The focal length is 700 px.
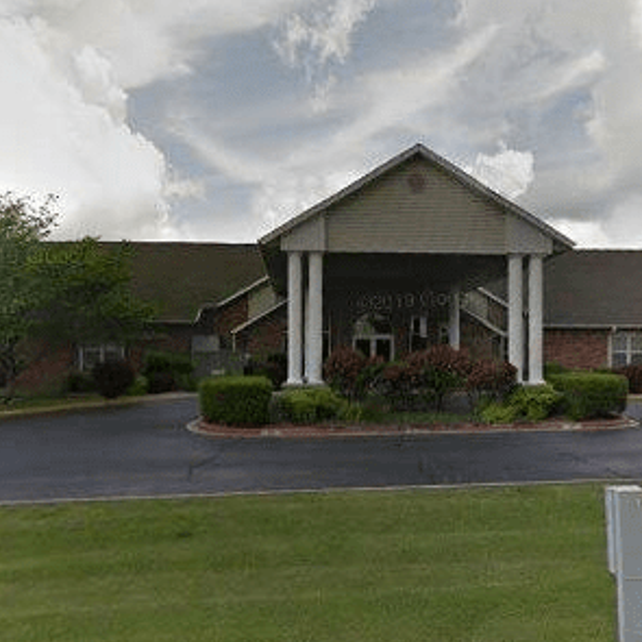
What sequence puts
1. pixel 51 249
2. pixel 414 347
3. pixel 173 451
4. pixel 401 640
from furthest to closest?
1. pixel 414 347
2. pixel 51 249
3. pixel 173 451
4. pixel 401 640

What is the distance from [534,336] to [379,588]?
15.5 metres

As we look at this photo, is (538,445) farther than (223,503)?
Yes

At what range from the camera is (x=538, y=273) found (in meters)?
21.0

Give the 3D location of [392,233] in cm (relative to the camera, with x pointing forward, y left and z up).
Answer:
(2062, -211, 249)

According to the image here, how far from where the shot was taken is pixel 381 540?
25.6 feet

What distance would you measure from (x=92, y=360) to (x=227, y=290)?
7386 mm

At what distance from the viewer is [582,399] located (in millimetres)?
17879

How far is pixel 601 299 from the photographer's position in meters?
33.0

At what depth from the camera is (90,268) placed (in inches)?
1057

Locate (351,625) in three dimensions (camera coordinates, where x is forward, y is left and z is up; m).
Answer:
(5.64, -0.25, -2.53)

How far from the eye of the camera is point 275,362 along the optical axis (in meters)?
29.3

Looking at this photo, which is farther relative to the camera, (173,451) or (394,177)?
(394,177)

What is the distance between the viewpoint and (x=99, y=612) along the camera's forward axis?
6.11 meters

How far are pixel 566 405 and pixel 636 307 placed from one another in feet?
53.2

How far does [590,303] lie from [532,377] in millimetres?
14003

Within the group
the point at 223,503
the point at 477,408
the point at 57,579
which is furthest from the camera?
the point at 477,408

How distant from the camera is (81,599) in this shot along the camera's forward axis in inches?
254

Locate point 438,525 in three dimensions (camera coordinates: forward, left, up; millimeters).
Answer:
(8334, -1430, -2494)

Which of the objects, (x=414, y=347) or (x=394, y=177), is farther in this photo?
(x=414, y=347)

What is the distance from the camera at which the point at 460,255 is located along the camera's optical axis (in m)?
21.5

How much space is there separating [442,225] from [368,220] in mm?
2186

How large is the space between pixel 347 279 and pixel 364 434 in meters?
12.7
